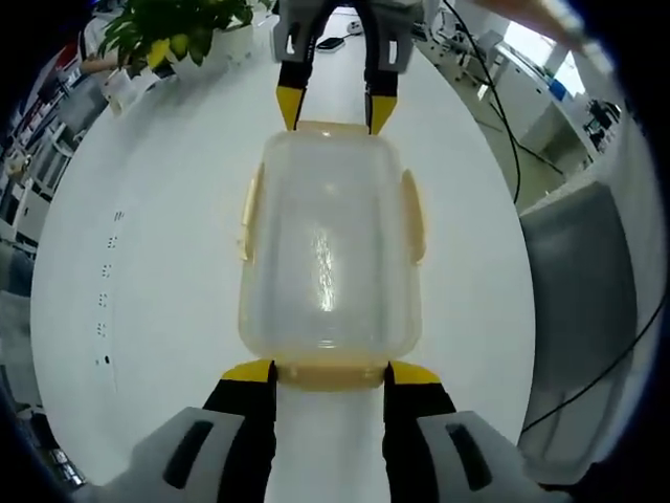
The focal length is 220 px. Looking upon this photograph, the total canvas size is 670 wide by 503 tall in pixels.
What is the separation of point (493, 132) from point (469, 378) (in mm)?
2280

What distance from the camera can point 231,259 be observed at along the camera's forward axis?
0.664 ft

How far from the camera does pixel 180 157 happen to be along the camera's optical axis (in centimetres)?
24.1

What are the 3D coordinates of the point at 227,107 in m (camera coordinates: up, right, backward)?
(0.251, -0.174, -0.273)

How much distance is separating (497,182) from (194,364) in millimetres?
449

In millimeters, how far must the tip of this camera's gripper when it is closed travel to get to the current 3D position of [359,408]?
100

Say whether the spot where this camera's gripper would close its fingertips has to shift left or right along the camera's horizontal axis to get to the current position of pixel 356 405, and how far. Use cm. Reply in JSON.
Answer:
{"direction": "right", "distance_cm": 2.4}

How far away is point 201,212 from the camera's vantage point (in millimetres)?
216

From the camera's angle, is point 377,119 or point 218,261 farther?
point 218,261

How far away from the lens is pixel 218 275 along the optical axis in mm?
198

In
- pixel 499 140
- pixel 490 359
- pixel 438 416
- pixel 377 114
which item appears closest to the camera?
pixel 438 416

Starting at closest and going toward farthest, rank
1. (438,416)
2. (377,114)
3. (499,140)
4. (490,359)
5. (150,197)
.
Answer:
(438,416), (377,114), (490,359), (150,197), (499,140)

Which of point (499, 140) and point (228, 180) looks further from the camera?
point (499, 140)

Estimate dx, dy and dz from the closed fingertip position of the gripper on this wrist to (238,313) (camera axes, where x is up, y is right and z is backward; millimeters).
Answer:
(0, -85, -63)

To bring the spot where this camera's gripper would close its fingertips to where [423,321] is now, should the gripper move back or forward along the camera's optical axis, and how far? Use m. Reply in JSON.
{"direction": "forward", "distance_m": 0.068}

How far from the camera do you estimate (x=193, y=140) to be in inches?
9.84

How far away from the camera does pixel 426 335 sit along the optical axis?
189mm

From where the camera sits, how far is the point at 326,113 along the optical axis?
10.49 inches

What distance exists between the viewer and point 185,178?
23.0 centimetres

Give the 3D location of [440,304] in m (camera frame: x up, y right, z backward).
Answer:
(-0.045, 0.106, -0.198)

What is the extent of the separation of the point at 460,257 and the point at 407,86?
337mm

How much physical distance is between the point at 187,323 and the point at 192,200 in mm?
142

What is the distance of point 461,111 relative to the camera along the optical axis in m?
0.295

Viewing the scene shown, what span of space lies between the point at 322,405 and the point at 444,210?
0.240 metres

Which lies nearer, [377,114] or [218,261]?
[377,114]

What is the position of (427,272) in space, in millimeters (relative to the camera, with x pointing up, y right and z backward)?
(-14, 95, -206)

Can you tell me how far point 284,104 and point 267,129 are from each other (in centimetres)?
13.5
